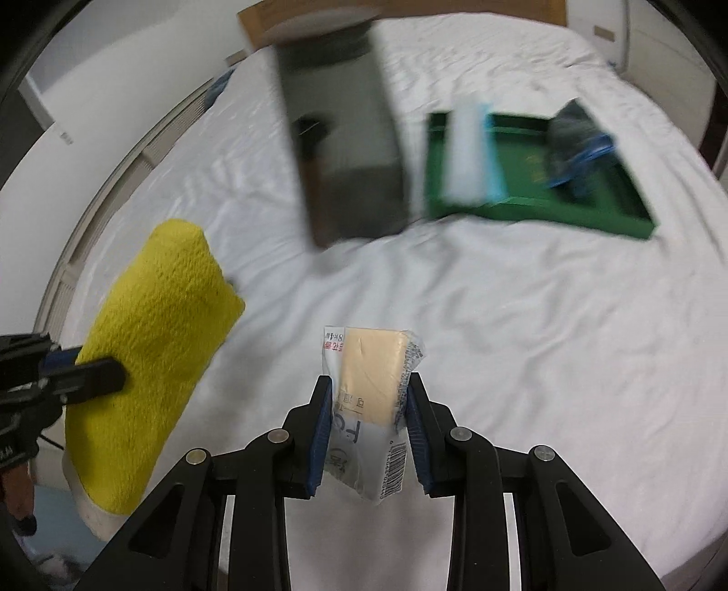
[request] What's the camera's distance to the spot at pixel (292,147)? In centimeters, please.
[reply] 17 centimeters
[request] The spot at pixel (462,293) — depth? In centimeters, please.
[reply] 22 centimeters
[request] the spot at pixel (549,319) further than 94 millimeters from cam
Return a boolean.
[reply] true
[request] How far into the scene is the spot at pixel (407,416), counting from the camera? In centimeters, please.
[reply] 10 centimeters
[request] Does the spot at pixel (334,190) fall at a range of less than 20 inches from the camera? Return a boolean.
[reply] true
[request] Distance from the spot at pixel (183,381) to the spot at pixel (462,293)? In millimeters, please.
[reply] 206 millimeters
